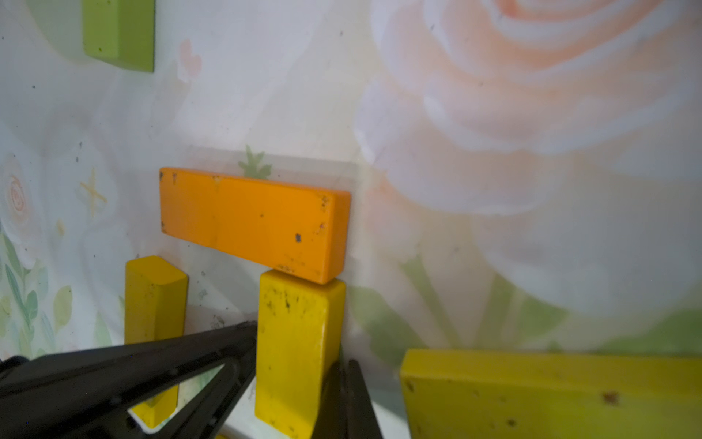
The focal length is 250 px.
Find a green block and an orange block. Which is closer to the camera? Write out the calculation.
Green block: pixel (118, 22), depth ≈ 10.7 cm
Orange block: pixel (279, 224), depth ≈ 8.6 cm
Comparison: 8.6 < 10.7
Closer to the camera: orange block
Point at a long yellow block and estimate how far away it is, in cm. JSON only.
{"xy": [301, 307], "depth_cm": 8.7}
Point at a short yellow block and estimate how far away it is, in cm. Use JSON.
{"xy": [474, 394], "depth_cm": 6.7}
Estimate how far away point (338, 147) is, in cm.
8.8
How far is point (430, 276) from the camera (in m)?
0.08
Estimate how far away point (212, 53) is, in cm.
10.5
